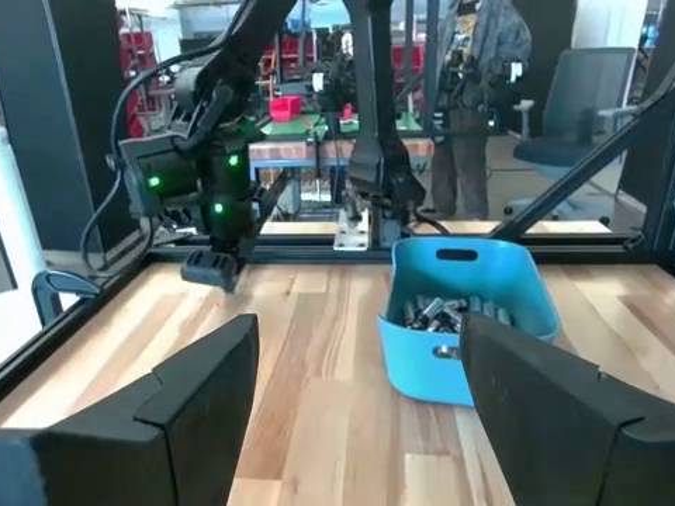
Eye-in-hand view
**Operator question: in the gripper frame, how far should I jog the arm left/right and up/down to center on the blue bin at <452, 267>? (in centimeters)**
In the tool frame, pointing the fingers straight at the blue bin at <452, 267> calls for a shift of 13.7 cm right and 13.9 cm down.

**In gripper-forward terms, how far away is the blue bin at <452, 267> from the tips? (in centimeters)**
Roughly 40.2 cm.

